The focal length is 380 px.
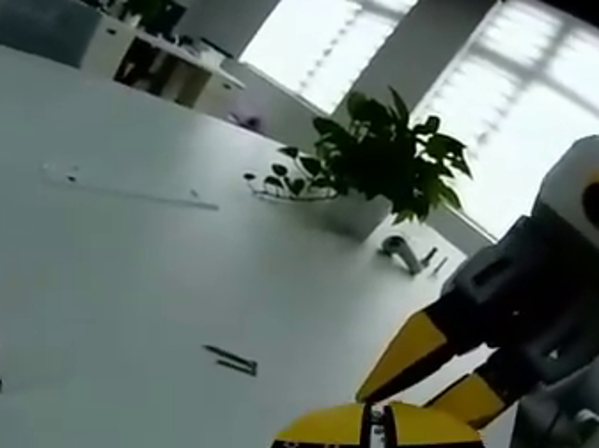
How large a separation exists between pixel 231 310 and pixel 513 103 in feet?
8.556

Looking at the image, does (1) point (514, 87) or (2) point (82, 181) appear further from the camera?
(1) point (514, 87)

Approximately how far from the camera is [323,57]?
11.138 feet

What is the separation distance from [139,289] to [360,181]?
1.919 feet

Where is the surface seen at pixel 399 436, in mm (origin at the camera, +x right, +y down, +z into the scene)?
(23, 54, 82)

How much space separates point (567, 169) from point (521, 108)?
262.8 cm

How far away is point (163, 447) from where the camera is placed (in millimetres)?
207

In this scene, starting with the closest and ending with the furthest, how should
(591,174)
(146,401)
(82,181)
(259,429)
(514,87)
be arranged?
(591,174), (146,401), (259,429), (82,181), (514,87)

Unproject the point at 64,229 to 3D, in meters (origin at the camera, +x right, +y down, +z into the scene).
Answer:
(-0.247, 0.002, 0.334)

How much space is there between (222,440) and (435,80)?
286.6 centimetres

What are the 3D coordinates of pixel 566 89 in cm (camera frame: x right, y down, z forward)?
(181.4, -99.5, 201.7)

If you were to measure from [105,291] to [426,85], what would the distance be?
2804 mm

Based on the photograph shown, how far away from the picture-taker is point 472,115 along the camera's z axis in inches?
95.06

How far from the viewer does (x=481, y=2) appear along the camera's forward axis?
242.4 cm

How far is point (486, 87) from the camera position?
2.379 m

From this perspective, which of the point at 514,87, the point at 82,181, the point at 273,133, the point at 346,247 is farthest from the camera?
the point at 273,133

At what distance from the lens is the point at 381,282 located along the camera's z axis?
0.741m

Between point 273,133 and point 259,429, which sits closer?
point 259,429

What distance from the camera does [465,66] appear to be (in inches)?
98.27

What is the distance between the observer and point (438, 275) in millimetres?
1098

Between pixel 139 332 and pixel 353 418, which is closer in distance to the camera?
pixel 353 418

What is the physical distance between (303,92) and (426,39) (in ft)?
4.153

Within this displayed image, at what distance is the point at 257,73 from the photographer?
379.2cm
